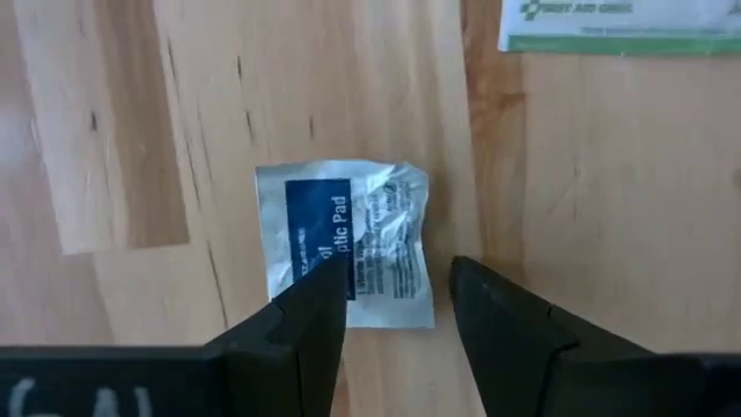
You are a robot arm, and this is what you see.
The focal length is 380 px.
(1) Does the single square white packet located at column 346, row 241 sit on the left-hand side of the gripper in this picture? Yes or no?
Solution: Yes.
